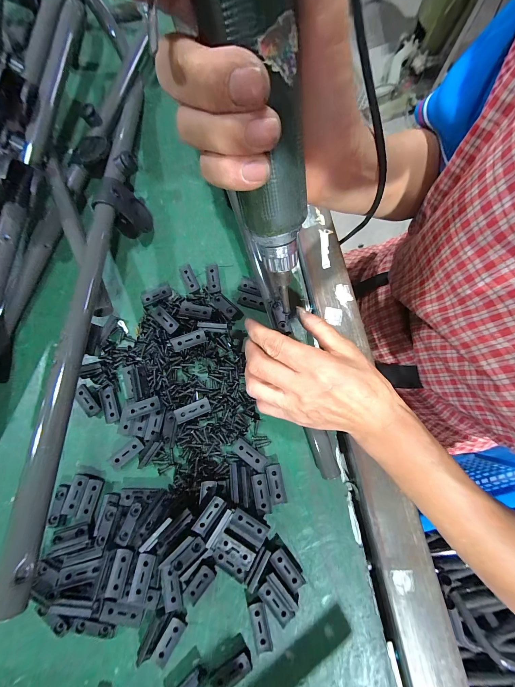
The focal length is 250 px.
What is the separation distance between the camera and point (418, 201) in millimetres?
277

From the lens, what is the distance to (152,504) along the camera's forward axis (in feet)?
0.780

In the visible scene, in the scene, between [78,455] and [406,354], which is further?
[406,354]

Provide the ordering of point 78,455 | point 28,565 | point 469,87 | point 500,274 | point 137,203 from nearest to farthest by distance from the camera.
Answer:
point 28,565, point 500,274, point 469,87, point 78,455, point 137,203

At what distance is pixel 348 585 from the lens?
0.228m

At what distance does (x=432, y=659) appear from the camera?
0.207 m

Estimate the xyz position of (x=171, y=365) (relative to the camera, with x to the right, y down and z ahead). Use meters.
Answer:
(-0.093, 0.024, 0.279)

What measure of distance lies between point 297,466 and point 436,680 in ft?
0.631

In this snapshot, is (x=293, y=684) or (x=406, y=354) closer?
(x=293, y=684)

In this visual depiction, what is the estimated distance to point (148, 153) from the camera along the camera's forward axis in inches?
14.08

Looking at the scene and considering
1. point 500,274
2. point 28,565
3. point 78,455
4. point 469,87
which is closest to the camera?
point 28,565

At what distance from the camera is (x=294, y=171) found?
0.133 metres

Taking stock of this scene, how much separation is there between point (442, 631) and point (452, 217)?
0.345 m

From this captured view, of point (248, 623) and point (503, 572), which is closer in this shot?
point (503, 572)

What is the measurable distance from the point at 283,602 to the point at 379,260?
452mm

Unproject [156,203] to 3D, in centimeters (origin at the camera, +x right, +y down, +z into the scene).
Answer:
(-13.2, -18.4, 33.8)

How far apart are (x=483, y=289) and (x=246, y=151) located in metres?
0.199

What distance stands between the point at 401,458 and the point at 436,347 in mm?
125

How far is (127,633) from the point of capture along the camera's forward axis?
22.0cm

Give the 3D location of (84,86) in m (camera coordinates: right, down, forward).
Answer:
(-0.268, -0.398, 0.400)

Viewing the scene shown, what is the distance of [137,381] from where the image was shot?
0.880 feet

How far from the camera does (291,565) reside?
8.96 inches

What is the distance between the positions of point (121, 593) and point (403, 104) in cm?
222.5
